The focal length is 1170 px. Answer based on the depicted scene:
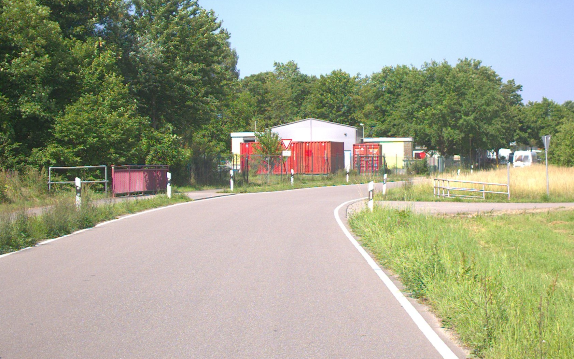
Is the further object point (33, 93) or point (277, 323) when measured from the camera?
point (33, 93)

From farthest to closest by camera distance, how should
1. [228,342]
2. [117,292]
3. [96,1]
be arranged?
[96,1] > [117,292] > [228,342]

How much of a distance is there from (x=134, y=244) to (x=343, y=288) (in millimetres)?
7946

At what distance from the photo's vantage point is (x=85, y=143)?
46852 millimetres

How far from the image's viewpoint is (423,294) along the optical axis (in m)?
12.9

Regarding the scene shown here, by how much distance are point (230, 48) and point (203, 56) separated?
1.55 metres

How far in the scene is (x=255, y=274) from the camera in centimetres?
1561

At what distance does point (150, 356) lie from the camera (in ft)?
29.5

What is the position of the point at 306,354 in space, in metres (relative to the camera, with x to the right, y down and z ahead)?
(0.15, 1.36, 9.15)

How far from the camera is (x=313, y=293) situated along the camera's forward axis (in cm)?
1337

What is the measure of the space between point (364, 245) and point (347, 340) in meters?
11.7

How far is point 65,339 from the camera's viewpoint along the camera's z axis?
10034 mm

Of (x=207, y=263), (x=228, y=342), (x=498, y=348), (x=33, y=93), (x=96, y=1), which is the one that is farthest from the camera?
(x=96, y=1)

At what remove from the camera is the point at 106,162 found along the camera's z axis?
4785 centimetres

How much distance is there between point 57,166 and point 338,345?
38.2 metres

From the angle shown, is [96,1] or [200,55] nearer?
[96,1]

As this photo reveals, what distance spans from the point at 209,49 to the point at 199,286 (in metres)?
49.3

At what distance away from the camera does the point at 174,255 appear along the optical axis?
732 inches

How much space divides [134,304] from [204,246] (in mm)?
8226

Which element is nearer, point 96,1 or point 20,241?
point 20,241

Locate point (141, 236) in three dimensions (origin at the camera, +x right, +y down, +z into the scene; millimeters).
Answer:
(-2889, 1128, 23269)

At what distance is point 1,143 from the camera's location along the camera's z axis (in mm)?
45682

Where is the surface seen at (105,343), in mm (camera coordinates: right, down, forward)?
(-1497, 1341, 9669)
